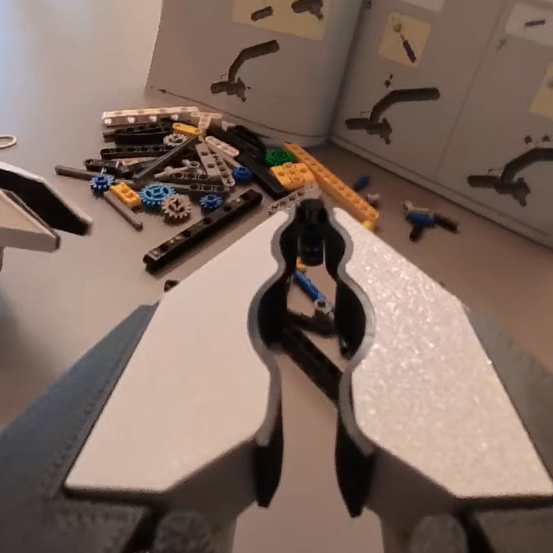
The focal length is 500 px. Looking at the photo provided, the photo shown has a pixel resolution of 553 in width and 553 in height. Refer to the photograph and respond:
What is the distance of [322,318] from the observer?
0.25 meters

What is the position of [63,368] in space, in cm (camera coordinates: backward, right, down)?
(-22.6, -9.0, 3.8)

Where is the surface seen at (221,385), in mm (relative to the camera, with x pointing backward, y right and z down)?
(-80, -8, 17)

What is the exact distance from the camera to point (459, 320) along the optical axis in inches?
3.54

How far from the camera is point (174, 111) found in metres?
0.39

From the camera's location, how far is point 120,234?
29.2 centimetres

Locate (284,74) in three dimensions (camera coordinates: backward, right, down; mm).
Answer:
(-343, 8, -142)

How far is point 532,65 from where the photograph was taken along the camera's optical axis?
0.892 feet

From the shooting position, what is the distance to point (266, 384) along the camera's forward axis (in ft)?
0.26

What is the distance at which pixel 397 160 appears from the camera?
0.34m

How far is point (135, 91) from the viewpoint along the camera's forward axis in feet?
1.38

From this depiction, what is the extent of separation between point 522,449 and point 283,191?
0.863ft

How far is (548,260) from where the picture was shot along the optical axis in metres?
0.29
